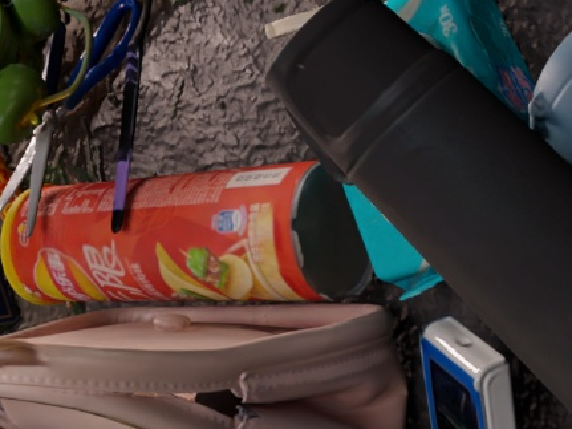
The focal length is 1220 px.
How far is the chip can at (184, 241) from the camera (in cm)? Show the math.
Edge pixels: (0, 237), (358, 230)
Real size across the line of sight ≈ 19.2 cm
Size in the image = sqrt((358 - 0)^2 + (237 - 230)^2) = 358 px
Distance from the camera = focal length * real size / size in the image = 1220 * 19.2 / 358 = 65.4 cm
